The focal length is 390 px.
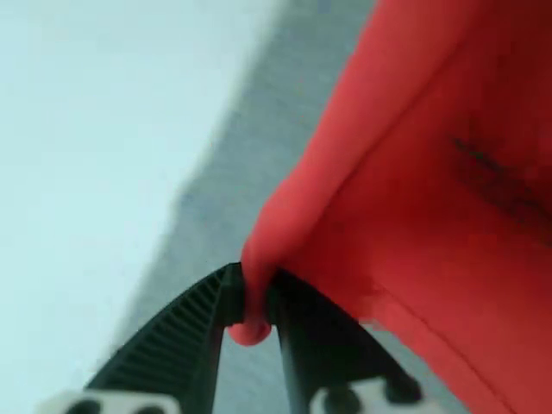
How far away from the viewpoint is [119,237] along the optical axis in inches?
14.37

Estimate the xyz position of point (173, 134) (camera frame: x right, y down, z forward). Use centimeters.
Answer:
(-8.6, -6.3, 33.2)

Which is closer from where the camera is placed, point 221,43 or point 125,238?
point 221,43

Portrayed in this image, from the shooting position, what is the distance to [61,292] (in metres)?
0.369

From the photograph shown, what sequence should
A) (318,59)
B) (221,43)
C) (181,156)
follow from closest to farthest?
1. (318,59)
2. (221,43)
3. (181,156)

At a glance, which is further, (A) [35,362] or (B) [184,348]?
(A) [35,362]

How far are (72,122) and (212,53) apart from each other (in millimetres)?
118

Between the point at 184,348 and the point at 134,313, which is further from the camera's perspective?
the point at 134,313

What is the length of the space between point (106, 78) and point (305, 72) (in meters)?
0.146

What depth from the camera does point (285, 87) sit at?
0.302 m

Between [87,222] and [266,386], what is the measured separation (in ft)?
0.670

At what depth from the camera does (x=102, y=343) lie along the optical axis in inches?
17.10

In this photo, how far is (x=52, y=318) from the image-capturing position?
1.251 ft

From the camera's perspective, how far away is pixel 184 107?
32.3 centimetres

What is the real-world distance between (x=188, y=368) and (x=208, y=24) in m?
0.276

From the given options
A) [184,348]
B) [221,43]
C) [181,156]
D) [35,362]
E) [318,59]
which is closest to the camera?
[184,348]

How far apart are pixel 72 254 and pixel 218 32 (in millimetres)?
230

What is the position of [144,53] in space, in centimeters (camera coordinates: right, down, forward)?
(-9.5, -11.3, 28.7)

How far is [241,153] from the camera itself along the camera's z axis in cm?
32.9

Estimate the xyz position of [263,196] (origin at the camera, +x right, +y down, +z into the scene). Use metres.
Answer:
(-0.009, -0.009, 0.303)

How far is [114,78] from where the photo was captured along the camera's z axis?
28.7cm

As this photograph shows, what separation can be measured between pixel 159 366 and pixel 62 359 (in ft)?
1.350

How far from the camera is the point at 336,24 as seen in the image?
0.273m
